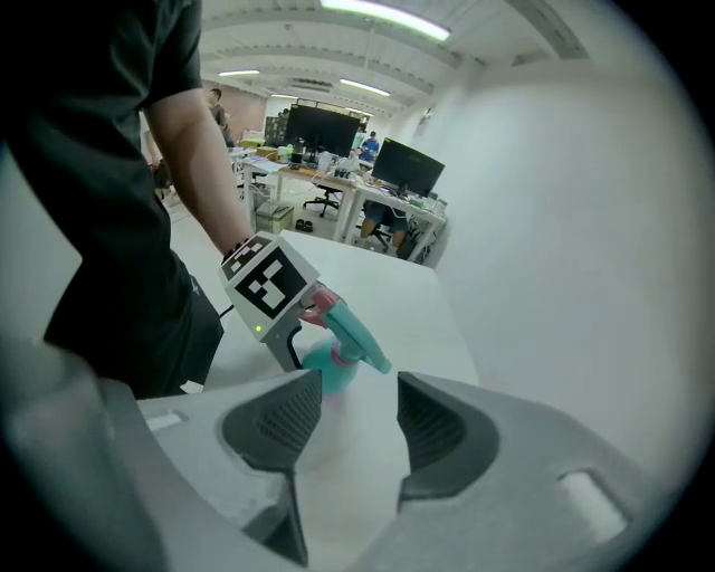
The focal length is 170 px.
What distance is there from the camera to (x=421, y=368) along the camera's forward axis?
356 millimetres

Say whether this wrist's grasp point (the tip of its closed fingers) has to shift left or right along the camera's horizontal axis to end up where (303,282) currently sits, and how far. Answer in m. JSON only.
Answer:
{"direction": "left", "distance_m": 0.052}

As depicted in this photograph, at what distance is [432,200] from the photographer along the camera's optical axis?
1.46 metres

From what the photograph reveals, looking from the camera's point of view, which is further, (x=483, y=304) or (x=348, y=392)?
(x=483, y=304)

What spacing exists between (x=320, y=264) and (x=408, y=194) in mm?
1494

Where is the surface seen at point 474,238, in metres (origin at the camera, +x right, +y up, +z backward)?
(0.972, 0.418, -1.240)

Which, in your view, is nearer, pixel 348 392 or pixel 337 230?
pixel 348 392

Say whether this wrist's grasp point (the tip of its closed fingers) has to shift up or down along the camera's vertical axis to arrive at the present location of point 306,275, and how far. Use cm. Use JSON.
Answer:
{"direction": "up", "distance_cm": 6.6}

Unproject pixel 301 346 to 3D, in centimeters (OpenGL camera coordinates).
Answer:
(-11.4, -11.5, -30.8)

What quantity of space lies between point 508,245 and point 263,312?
1395 millimetres

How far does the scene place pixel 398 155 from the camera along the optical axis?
124.0 cm

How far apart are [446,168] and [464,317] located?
1.77 meters

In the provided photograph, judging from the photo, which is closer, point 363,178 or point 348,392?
point 348,392

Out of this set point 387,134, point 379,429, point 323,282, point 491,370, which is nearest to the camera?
point 379,429

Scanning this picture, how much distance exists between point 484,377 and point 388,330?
1.08 metres

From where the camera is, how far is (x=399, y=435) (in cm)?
24.3

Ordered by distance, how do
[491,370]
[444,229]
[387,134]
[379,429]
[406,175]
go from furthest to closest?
[387,134]
[444,229]
[406,175]
[491,370]
[379,429]

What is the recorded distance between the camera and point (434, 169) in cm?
130.0

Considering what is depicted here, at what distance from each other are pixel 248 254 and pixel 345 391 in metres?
0.27

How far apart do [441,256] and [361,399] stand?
169.8 centimetres

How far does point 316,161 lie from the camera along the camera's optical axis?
128.9 centimetres

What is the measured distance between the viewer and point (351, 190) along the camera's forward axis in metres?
1.31

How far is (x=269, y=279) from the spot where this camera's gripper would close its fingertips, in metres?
0.10

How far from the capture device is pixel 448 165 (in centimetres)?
161.9

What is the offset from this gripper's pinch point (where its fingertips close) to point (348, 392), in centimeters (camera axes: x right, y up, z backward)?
(-1.4, -13.6, -16.8)

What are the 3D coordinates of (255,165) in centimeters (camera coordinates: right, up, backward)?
(-84.4, 98.5, -105.4)

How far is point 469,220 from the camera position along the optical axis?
4.283 ft
